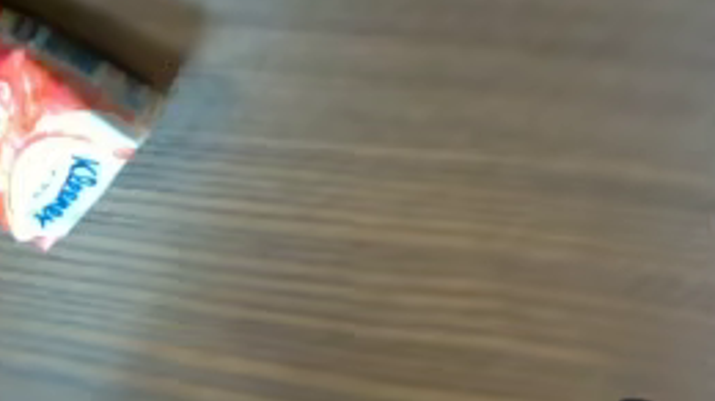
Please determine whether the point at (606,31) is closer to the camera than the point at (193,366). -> Yes
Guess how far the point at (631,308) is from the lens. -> 26.1 centimetres
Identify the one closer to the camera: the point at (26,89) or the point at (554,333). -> The point at (26,89)
